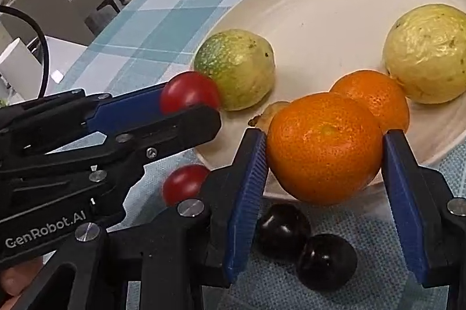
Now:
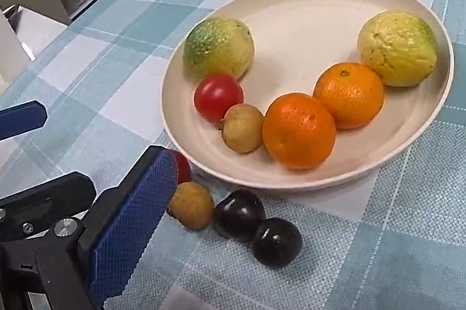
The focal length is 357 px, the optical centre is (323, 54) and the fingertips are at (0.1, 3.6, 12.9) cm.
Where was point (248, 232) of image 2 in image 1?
[292, 253]
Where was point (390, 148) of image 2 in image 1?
[450, 137]
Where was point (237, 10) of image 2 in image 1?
[260, 2]
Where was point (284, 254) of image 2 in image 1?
[335, 275]
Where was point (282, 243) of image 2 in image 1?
[332, 263]
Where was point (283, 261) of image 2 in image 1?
[335, 283]
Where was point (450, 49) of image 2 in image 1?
out of view
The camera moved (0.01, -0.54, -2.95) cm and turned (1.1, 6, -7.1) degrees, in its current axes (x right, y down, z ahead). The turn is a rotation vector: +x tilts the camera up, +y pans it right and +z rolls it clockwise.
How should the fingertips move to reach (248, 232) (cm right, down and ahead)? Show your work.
Same point in image 1: (292, 253)
Lens distortion: noticeable, but triangulation still works here
Without the rotation = (292, 253) rotated by (-1.1, -6, 7.1) degrees = (228, 258)
Disparity in y = 258 − 232 = 26 px
Pixels from centre = 258 − 54 = 204 px
Depth = (focal length × move down − pixels from centre × move ahead) / disparity = (357 × (-0.54) − 204 × (-2.95)) / 26 = (-192.78 − (-601.8)) / 26 = 409.02 / 26 = 15.7 cm
Right of the camera ≈ -3.7 cm
Down from the camera ≈ 8.7 cm
Offset = (right, down, depth) − fingertips = (-3.7, 8.7, 15.7) − (0.1, 3.6, 12.9) = (-3.8, 5.1, 2.8) cm
Would closing now pinch that exact spot? no
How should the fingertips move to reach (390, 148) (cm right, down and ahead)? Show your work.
Same point in image 1: (450, 137)
Lens distortion: too large to triangulate
Depth ≈ 18.5 cm
Right of the camera ≈ 3.6 cm
Down from the camera ≈ 5.1 cm
Offset = (right, down, depth) − fingertips = (3.6, 5.1, 18.5) − (0.1, 3.6, 12.9) = (3.5, 1.5, 5.6) cm
Would closing now pinch that exact spot? no
